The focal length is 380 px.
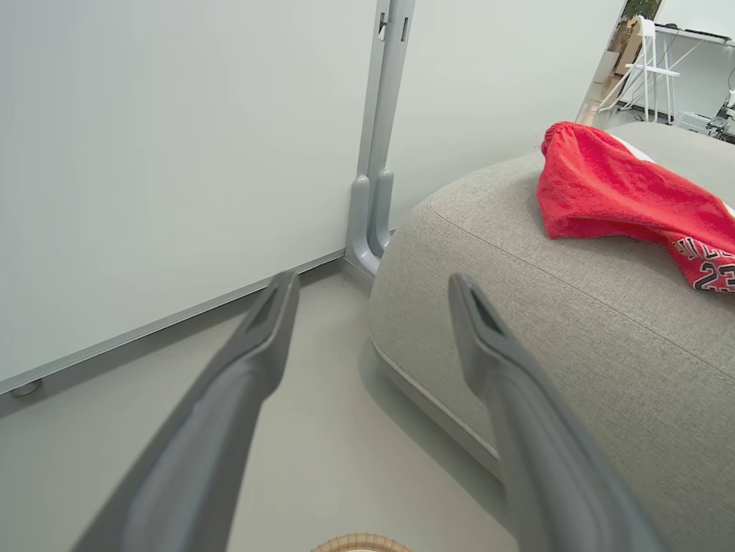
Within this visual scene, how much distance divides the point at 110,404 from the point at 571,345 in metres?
0.596

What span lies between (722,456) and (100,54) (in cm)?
65.4

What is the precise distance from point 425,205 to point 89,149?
0.387 m

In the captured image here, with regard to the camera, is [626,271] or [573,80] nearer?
[626,271]

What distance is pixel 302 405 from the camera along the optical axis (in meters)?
0.574

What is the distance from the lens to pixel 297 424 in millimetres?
547

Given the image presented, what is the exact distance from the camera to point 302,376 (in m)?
0.615

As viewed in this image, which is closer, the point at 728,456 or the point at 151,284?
the point at 728,456

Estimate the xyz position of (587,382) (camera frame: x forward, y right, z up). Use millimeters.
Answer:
(326, 193, -93)

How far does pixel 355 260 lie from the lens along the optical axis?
784mm

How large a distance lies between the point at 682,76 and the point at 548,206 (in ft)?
13.262

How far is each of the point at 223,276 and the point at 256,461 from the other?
287 mm

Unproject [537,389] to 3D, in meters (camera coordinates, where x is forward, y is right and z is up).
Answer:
(0.070, 0.032, -0.021)

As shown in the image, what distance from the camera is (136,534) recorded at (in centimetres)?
4.9

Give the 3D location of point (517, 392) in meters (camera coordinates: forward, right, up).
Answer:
(0.070, 0.028, -0.022)

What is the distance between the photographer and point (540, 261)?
0.363 metres

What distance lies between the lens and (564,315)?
33.9 cm

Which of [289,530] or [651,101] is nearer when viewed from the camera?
[289,530]

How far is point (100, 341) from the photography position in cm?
52.1

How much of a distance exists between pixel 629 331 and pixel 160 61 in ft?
1.769

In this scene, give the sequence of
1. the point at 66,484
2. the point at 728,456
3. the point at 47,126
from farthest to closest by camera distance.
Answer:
the point at 66,484 > the point at 47,126 > the point at 728,456

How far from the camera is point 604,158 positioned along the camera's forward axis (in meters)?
0.362

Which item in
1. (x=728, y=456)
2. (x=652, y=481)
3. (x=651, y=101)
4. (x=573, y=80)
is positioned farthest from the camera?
(x=651, y=101)
